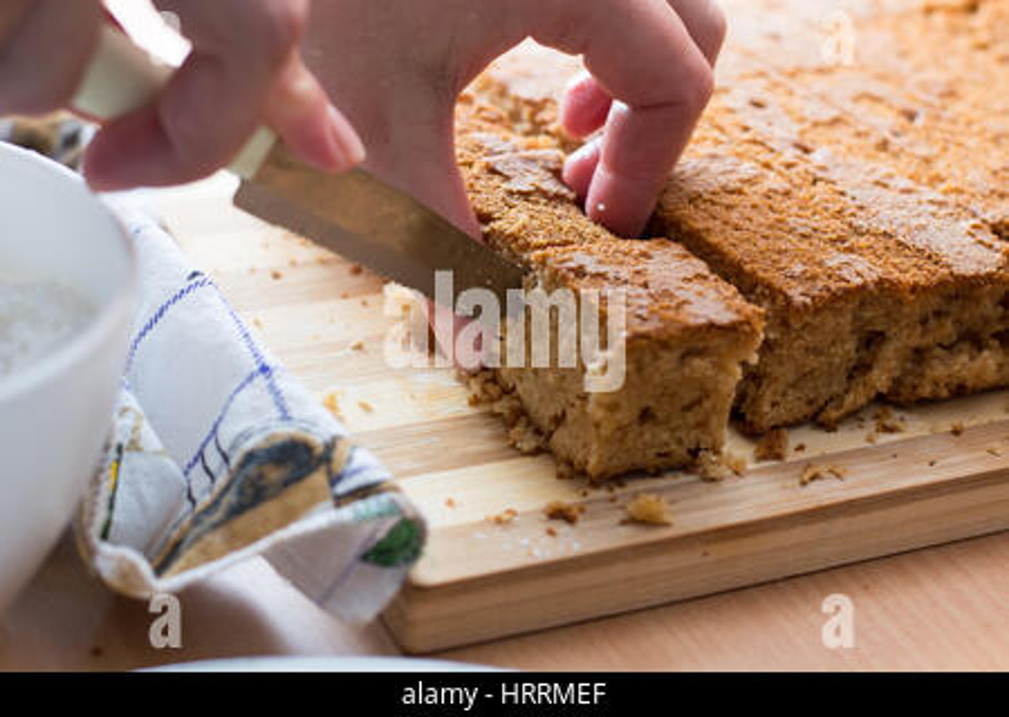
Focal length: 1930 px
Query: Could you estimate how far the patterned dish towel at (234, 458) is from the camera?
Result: 68.5 centimeters.
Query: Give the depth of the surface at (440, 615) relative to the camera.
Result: 68.2 centimeters.
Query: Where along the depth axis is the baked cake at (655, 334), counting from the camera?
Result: 70.3 centimeters.
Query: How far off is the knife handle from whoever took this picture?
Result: 61.0 centimeters.
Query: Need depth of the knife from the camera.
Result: 68.0 centimeters.
